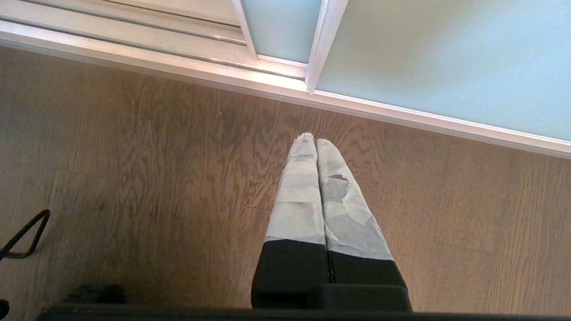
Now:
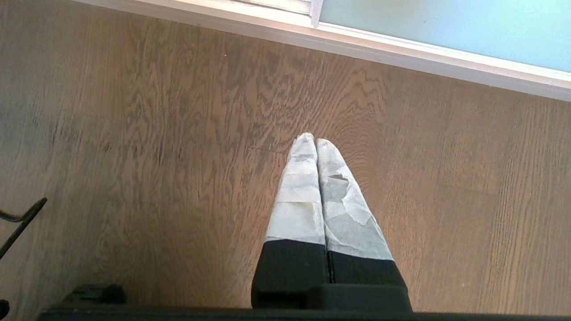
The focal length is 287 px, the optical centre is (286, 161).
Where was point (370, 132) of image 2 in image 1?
[366, 190]
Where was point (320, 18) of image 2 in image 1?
[316, 87]
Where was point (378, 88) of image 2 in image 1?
[374, 145]
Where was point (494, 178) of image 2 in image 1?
[491, 235]
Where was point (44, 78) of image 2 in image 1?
[39, 136]
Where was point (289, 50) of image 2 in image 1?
[285, 108]
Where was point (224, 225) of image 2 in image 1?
[220, 284]
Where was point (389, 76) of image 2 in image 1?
[386, 133]
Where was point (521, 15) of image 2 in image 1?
[516, 104]
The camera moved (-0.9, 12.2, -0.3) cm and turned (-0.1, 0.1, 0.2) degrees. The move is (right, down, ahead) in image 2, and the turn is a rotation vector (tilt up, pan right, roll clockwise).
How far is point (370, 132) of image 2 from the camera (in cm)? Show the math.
Same point in image 1: (366, 190)
Lens distortion: small
Corrected for the turn = (366, 190) rotated by (0.1, -0.1, -0.2) degrees = (366, 189)
Shift in y = 189 - 132 = 57 px
Pixels from centre = 189 - 161 = 28 px
Depth = (focal length * move down - pixels from centre * move ahead) / shift = (287 * 12.2 - 28 * (-0.3)) / 57 = (3501.4 - (-8.4)) / 57 = 3509.8 / 57 = 61.6 cm
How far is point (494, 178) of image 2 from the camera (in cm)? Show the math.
Same point in image 1: (491, 235)
Lens distortion: small
Corrected for the turn = (491, 235) rotated by (0.1, -0.1, -0.2) degrees = (490, 234)
Shift in y = 234 - 178 = 56 px
Pixels from centre = 234 - 161 = 73 px
Depth = (focal length * move down - pixels from centre * move ahead) / shift = (287 * 12.2 - 73 * (-0.3)) / 56 = (3501.4 - (-21.9)) / 56 = 3523.3 / 56 = 62.9 cm
